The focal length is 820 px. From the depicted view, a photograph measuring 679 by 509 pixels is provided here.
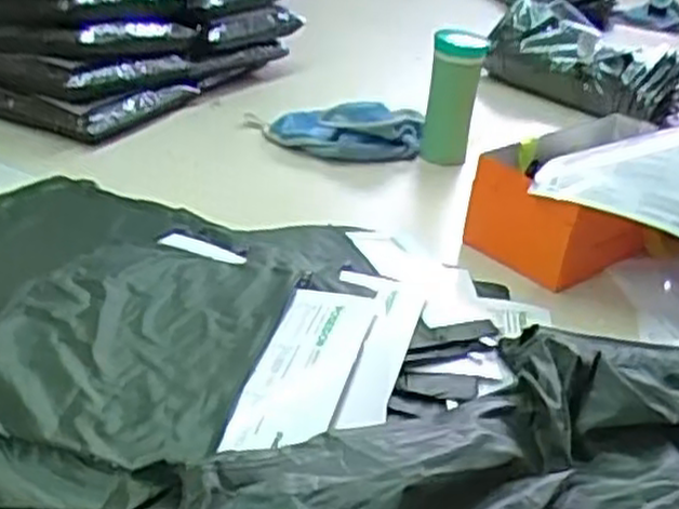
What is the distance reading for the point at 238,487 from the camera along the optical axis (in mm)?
541

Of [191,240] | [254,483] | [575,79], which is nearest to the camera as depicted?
[254,483]

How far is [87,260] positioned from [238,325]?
0.549ft

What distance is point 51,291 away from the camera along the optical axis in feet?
2.369

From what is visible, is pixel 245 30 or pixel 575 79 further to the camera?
pixel 575 79

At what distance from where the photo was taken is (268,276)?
76.1 centimetres

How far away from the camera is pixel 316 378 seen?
26.23 inches

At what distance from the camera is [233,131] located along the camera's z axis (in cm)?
122.1

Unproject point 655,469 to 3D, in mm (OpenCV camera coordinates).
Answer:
(262, 178, 675)

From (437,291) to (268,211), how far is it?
349 millimetres

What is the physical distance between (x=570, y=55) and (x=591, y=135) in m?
0.653

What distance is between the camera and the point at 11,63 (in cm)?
115.0

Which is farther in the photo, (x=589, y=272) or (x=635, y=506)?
(x=589, y=272)

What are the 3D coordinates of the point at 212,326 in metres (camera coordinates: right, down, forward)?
(-0.108, 0.062, 0.705)

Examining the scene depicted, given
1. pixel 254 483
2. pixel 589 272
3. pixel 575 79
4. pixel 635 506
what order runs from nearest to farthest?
pixel 254 483 → pixel 635 506 → pixel 589 272 → pixel 575 79

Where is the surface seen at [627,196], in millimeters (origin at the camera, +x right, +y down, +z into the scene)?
(313, -63, 889)

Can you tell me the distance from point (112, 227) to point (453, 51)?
0.513 metres

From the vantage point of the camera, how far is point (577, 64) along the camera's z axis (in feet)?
5.567

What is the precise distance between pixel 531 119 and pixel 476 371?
92.0 cm

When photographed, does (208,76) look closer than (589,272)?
No

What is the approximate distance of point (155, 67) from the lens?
1.193 metres

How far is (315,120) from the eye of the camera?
1.199 m

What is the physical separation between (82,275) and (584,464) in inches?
18.46
